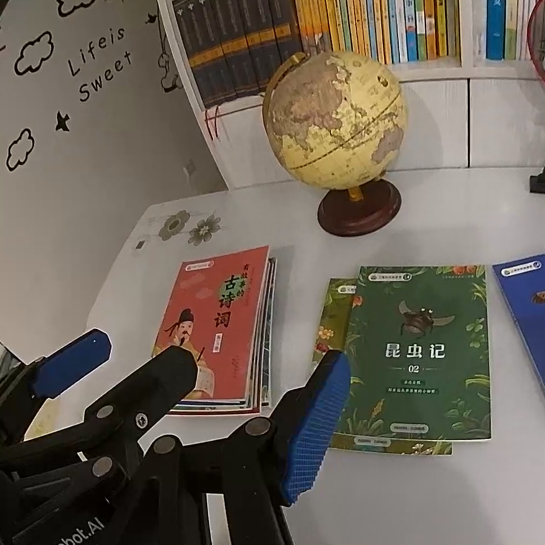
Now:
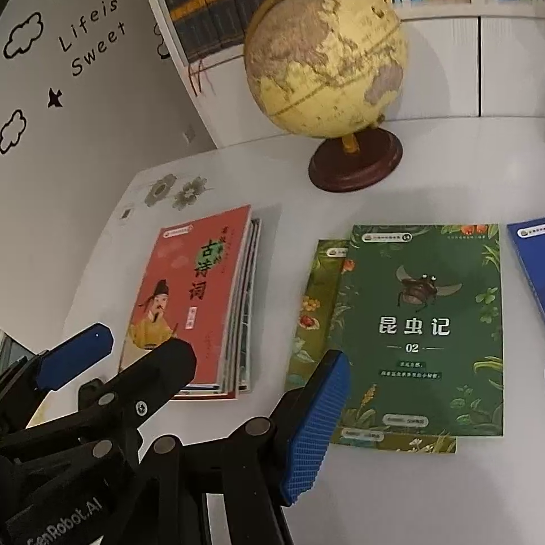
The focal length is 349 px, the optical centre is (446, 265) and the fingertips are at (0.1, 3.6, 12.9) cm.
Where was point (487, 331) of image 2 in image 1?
[476, 354]
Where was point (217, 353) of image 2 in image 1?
[244, 374]
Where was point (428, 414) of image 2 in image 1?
[428, 422]
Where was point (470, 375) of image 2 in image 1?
[462, 390]
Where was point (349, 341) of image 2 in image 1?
[360, 364]
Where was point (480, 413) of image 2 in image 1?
[472, 421]
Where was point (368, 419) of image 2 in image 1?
[378, 428]
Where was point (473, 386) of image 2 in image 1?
[465, 399]
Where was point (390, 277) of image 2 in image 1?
[394, 311]
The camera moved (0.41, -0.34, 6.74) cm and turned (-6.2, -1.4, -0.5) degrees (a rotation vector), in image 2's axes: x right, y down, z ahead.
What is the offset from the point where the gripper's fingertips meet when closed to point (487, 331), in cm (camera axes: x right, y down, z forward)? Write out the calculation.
Same point in image 1: (476, 354)
Lens distortion: too large to triangulate
Depth ~ 31.6 cm
Right of the camera ~ 3.8 cm
Down from the camera ~ 6.1 cm
Offset = (right, down, depth) - fingertips = (3.8, 6.1, 31.6) - (0.1, 3.6, 12.9) = (3.7, 2.5, 18.7) cm
Between the fingers? no
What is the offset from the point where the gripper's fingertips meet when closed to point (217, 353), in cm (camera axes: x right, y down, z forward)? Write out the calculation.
Same point in image 1: (244, 374)
Lens distortion: too large to triangulate
Depth ~ 27.5 cm
Right of the camera ~ -21.9 cm
Down from the camera ~ 8.5 cm
Offset = (right, down, depth) - fingertips = (-21.9, 8.5, 27.5) - (0.1, 3.6, 12.9) = (-22.0, 4.9, 14.6) cm
Between the fingers? no
